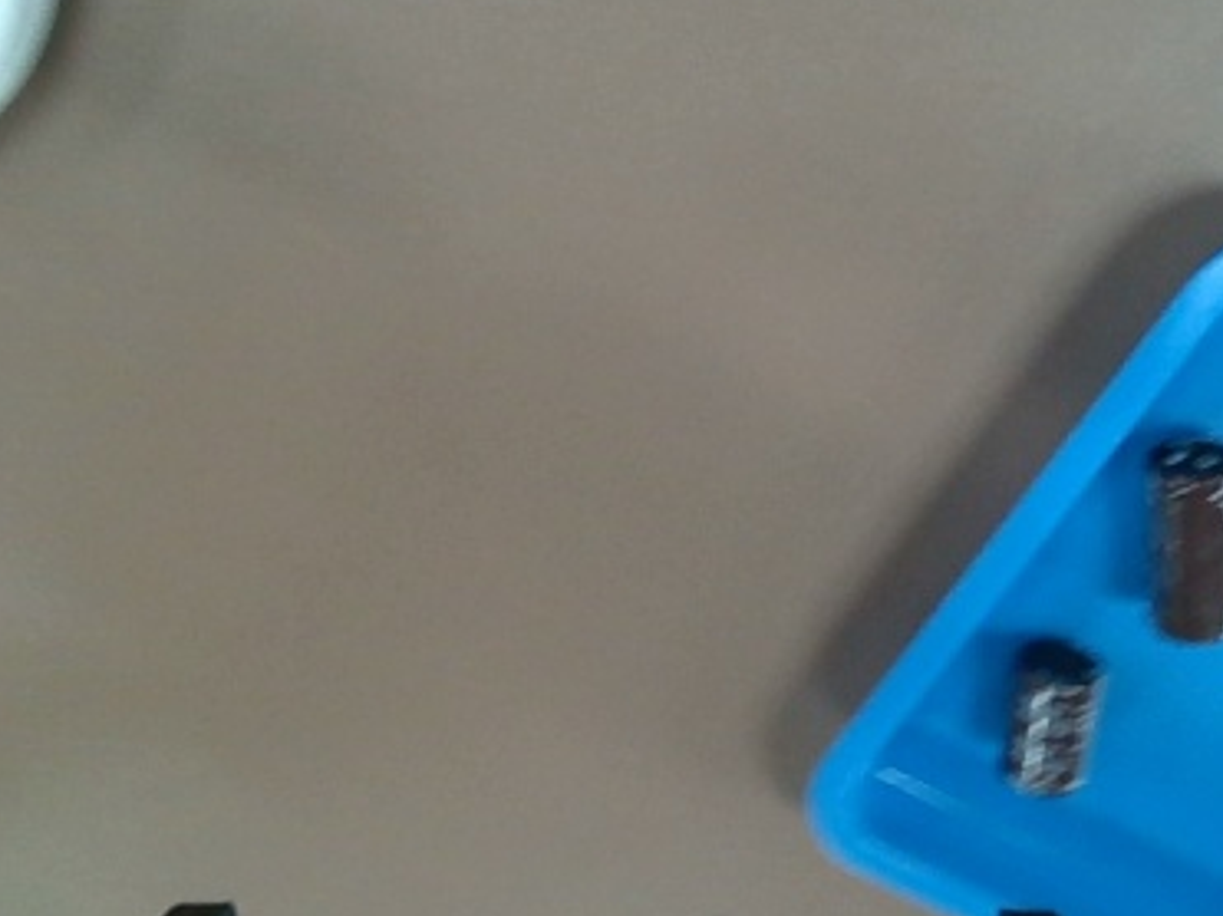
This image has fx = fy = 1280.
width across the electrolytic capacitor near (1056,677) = 2.8 cm.
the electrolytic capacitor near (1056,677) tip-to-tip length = 5.1 cm.
